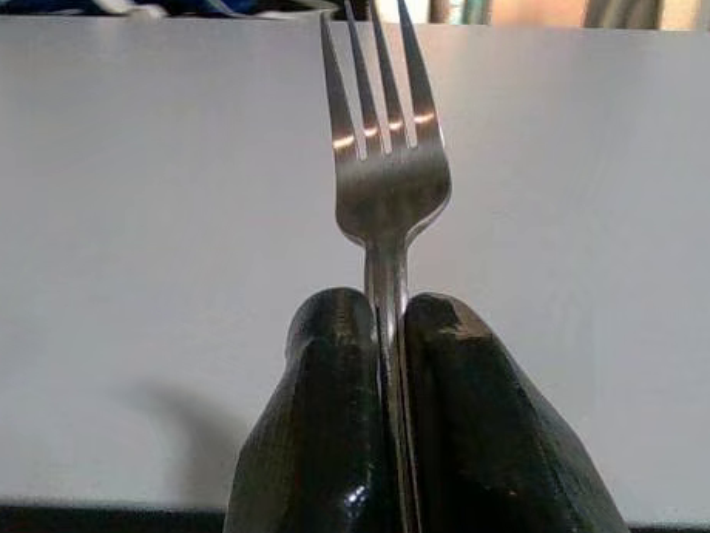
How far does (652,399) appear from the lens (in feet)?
0.557

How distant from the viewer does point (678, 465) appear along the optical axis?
0.495ft

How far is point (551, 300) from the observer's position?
21.0cm

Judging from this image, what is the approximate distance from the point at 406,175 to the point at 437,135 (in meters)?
0.012

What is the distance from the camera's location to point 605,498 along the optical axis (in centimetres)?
6.5

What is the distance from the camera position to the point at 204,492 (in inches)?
5.39

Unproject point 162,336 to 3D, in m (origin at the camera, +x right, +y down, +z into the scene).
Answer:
(-0.057, 0.021, 0.184)

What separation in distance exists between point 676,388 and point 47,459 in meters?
0.164

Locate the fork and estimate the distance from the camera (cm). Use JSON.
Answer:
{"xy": [386, 173], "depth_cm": 11.8}

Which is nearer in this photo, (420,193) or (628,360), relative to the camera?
(420,193)

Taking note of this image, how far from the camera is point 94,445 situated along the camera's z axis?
0.484 feet

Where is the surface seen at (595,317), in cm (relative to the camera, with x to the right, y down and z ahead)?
(7.7, 1.6, 20.2)

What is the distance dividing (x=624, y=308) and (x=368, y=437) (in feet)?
0.544

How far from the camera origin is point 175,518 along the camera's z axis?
136mm

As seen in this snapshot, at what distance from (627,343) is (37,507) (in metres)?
0.165

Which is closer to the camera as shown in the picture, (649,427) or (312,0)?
(649,427)

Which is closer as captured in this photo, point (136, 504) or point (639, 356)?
point (136, 504)

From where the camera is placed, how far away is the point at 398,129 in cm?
12.5
